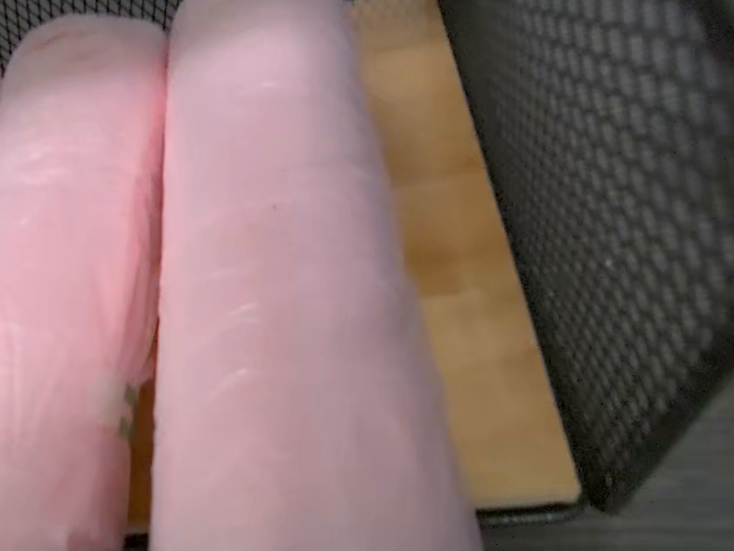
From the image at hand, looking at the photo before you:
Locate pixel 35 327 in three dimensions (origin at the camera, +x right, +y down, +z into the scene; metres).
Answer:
(-0.061, 0.009, 0.098)

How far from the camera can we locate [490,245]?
0.14m

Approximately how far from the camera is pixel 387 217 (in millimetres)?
102

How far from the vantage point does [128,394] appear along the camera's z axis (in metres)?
0.10

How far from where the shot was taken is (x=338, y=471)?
0.07 metres

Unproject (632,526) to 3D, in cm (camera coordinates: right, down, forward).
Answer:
(4.8, 4.4, 12.6)

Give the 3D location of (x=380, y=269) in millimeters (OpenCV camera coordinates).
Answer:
(1, -1, 93)

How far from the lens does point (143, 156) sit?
0.401ft

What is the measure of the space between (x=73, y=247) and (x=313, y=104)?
0.05 metres

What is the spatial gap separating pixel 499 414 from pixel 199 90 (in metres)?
0.09

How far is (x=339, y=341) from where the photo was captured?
0.08 metres

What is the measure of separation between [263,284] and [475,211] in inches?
2.90

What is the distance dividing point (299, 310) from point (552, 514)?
0.233ft

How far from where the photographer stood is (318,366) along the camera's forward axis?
3.10 inches

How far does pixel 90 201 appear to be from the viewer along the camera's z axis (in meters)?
0.11

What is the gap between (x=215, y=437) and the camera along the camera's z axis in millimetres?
76

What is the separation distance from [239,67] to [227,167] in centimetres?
2.4
